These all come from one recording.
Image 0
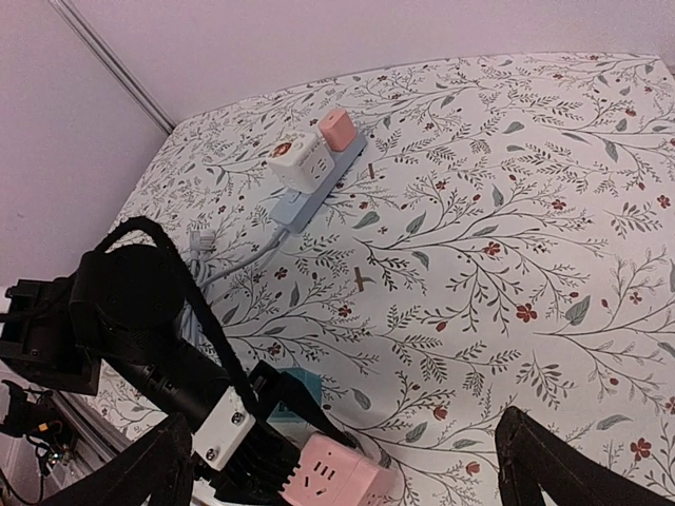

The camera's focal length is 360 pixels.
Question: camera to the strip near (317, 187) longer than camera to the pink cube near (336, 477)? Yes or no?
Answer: yes

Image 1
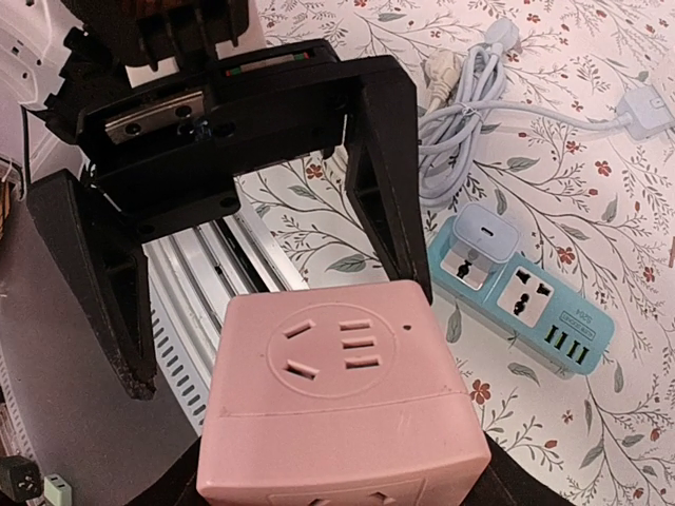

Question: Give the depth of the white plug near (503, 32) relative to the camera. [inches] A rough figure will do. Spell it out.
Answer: eleven inches

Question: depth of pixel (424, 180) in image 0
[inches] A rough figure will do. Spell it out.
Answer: seventeen inches

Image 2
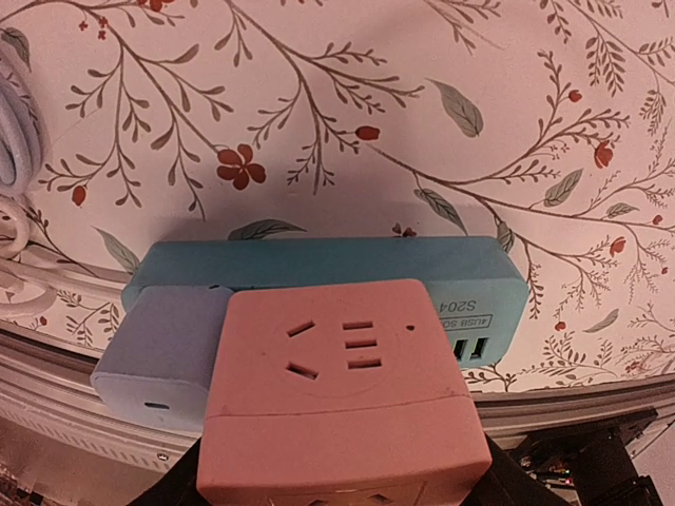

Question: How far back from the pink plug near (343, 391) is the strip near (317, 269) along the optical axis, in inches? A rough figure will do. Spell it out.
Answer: two inches

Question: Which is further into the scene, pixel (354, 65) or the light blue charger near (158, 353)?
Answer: pixel (354, 65)

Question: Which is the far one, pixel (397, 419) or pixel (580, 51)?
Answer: pixel (580, 51)

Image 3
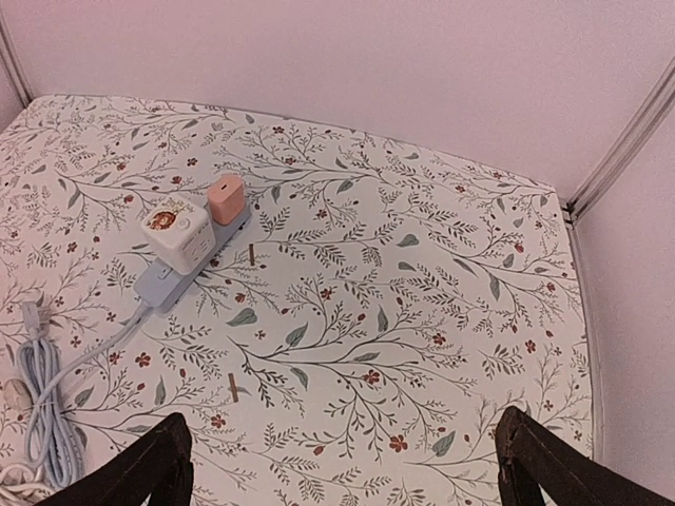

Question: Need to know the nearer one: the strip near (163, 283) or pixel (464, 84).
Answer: the strip near (163, 283)

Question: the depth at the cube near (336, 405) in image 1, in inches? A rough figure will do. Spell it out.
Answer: three inches

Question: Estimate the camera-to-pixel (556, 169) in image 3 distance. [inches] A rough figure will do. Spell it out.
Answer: twenty-one inches

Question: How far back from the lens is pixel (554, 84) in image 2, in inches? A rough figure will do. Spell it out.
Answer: four inches

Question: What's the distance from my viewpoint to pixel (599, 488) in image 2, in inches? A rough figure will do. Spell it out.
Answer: eight inches

